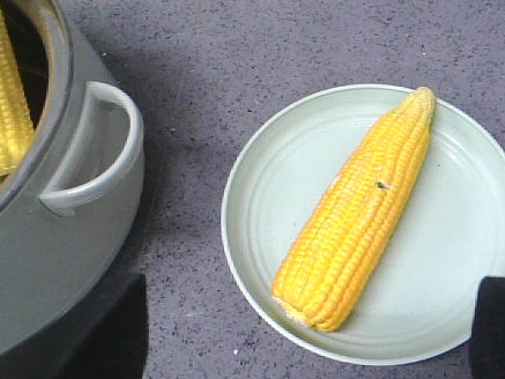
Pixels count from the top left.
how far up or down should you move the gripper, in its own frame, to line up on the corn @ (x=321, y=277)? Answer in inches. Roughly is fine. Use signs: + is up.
-4
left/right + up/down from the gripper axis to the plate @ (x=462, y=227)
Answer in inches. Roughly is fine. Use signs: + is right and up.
4, -4
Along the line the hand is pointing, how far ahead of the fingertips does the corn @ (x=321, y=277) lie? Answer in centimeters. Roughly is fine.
18
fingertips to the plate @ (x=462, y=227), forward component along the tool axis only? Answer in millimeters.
237
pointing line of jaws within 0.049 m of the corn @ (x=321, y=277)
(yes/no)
no
